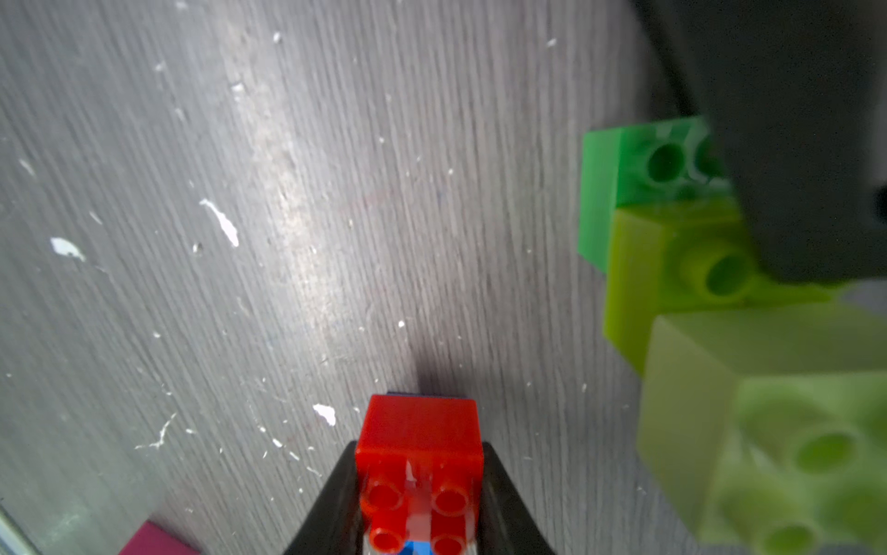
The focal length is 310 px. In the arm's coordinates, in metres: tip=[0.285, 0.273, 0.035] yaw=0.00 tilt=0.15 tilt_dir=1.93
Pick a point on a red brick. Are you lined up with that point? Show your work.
Red brick: pixel (423, 417)
Where the gripper would land: (432, 457)
Error right in the picture ≈ -0.003 m
Error up in the picture ≈ 0.016 m
Picture right, in the arm's axes = (cos(yaw), sin(yaw)) = (cos(0.00), sin(0.00)) = (1.000, 0.000)
Picture up, in the arm's axes = (-sin(yaw), cos(yaw)) = (0.000, 1.000)
Move = error right × picture right + error up × picture up = -0.003 × (1.000, 0.000) + 0.016 × (0.000, 1.000) = (-0.003, 0.016) m
Goal = tip + move = (0.285, 0.273) + (-0.003, 0.016) = (0.282, 0.289) m
Distance to move = √((-0.003)² + 0.016²) = 0.016 m
Lined up (within 0.02 m)? 0.016 < 0.02, so yes
